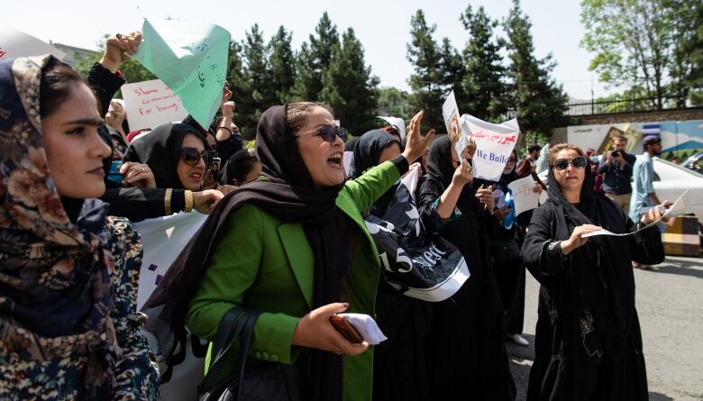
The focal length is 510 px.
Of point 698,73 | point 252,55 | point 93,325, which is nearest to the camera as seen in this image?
point 93,325

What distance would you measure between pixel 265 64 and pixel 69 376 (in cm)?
4707

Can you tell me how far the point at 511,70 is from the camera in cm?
3466

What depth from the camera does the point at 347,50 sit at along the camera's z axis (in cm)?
3956

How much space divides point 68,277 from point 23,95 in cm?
44

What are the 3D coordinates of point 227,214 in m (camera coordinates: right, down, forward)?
(-0.43, 0.05, 1.78)

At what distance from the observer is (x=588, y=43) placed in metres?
38.9

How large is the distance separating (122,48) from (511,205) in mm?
3359

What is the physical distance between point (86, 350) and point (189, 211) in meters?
1.01

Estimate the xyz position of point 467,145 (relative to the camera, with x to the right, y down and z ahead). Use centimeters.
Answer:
(73, -35, 321)

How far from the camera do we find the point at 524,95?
33.0 metres

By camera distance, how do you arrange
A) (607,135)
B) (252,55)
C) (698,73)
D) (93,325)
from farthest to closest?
(252,55) → (698,73) → (607,135) → (93,325)

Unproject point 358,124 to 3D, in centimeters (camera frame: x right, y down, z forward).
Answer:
(51, -571, 3850)

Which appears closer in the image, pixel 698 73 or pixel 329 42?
pixel 698 73

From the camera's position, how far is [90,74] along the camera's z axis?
2.56 meters

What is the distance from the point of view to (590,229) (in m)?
2.74

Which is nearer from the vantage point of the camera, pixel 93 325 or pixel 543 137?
pixel 93 325

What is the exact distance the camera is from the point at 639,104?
36.0 m

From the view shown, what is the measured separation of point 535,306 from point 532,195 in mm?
2165

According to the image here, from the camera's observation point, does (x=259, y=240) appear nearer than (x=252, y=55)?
Yes

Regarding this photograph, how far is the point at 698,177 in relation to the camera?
1013 cm

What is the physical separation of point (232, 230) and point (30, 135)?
76cm

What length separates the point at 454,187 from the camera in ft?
10.1
